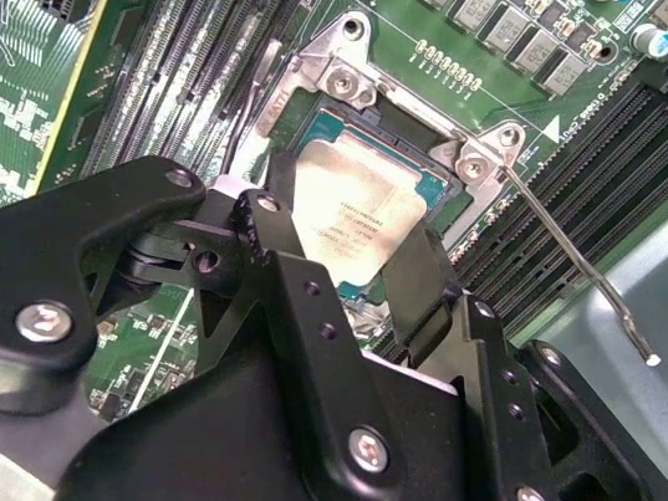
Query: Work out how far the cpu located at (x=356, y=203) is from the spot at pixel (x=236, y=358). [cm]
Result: 8.6 cm
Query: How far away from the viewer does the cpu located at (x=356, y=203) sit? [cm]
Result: 15.3 cm
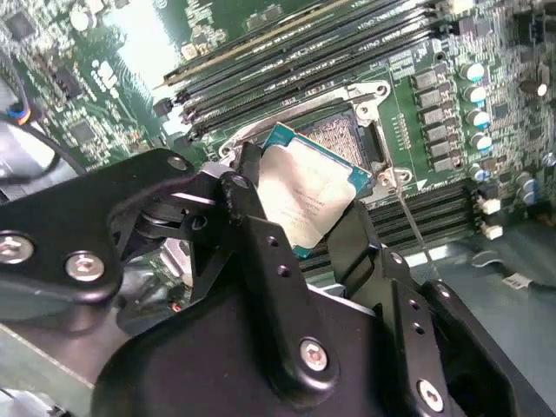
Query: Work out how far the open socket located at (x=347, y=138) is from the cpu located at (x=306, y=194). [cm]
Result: 7.0 cm
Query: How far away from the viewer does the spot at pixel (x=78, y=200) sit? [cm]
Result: 7.3 cm
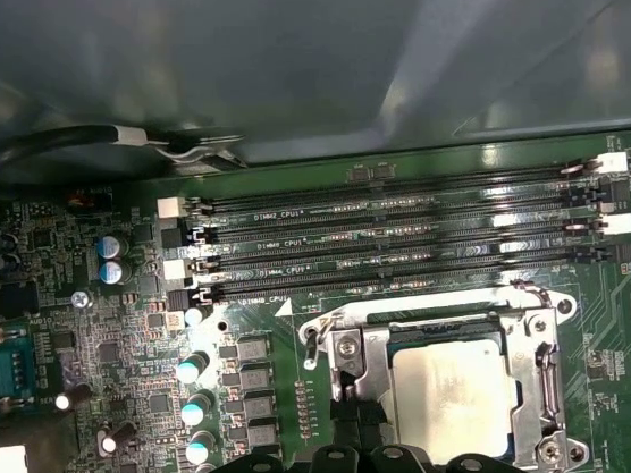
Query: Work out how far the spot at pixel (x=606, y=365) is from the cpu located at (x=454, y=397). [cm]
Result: 6.2 cm
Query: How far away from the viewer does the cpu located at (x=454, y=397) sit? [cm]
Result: 15.8 cm
